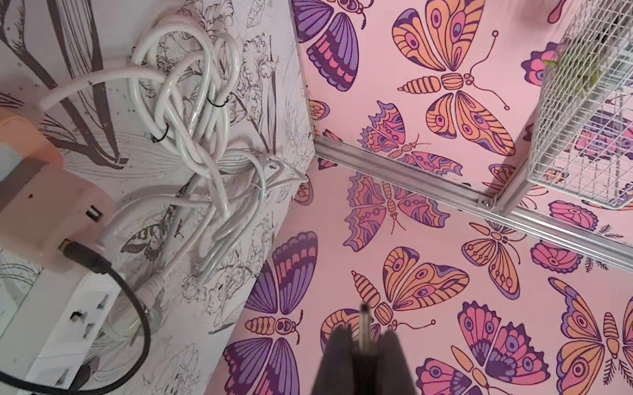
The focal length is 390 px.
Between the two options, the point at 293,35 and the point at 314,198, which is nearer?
the point at 293,35

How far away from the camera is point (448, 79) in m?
0.543

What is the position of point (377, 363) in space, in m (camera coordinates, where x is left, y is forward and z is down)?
(-0.013, 0.086, 0.031)

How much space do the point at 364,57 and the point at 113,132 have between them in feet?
1.242

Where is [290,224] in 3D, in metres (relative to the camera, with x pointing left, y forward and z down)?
(0.047, 0.835, 0.045)

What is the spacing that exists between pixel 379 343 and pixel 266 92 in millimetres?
474

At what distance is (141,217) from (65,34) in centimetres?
17.6

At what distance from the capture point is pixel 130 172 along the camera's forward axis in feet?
1.164

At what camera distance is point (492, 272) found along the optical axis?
0.748 meters

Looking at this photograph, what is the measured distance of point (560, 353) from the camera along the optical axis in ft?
2.260

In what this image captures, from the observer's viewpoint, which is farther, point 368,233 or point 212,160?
point 368,233

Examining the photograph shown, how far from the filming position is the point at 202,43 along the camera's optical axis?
32.6 centimetres

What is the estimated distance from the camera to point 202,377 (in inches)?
26.67

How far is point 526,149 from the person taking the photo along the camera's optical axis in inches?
23.88

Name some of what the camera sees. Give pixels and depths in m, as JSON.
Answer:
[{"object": "peach adapter", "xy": [40, 211], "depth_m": 0.214}]

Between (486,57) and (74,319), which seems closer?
(74,319)

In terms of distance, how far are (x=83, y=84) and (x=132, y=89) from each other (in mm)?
48

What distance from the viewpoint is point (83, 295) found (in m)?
0.314
